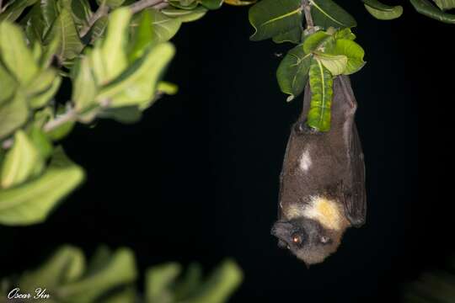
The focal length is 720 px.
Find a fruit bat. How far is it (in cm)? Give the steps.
Pixel: (322, 180)
Opposite edges: (307, 264), (342, 76)
Apparent size = √((342 - 307)² + (264 - 76)²) = 191 px
Physical size ≈ 24.0 cm
Distance from the camera = focal length · physical size / apparent size = 720 · 24.0 / 191 = 90.5 cm
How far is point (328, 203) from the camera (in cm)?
92.8
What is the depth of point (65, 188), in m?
0.467
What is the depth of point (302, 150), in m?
0.893
